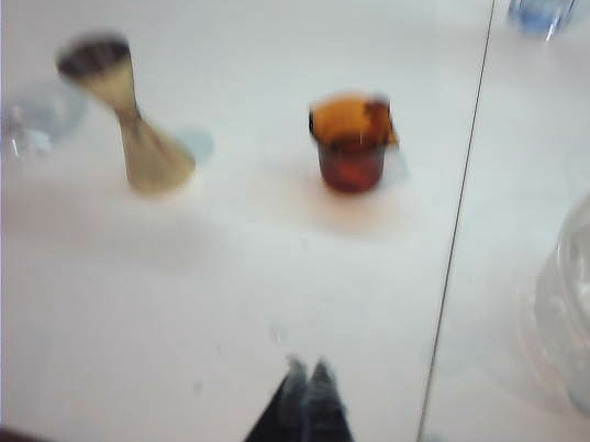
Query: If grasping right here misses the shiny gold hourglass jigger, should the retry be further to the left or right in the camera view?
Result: left
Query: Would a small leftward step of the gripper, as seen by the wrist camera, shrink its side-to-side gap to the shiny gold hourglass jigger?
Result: yes
